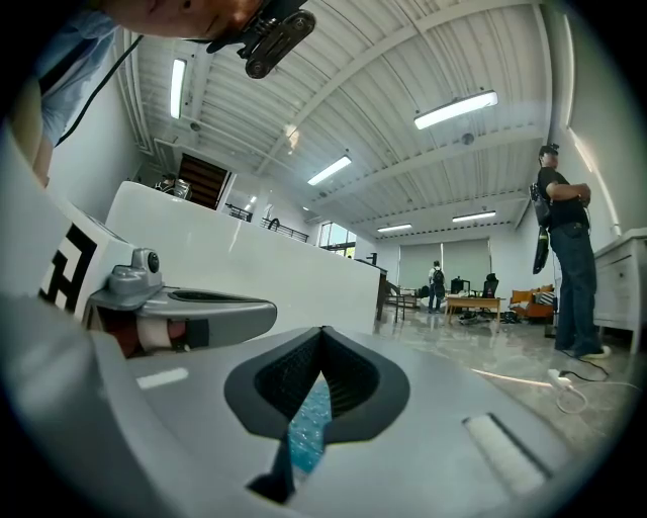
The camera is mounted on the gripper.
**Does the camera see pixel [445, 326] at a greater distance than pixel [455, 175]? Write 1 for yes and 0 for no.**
0

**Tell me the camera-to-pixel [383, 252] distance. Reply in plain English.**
The camera is 4.97 m from pixel [383, 252].

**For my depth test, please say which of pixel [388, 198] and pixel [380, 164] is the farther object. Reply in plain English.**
The more distant is pixel [388, 198].

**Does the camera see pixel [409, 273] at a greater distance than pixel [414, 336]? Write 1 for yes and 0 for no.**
1

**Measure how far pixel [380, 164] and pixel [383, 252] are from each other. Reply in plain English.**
Around 2.94 m, point to point.

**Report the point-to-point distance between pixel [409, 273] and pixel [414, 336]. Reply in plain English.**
roughly 3.72 m

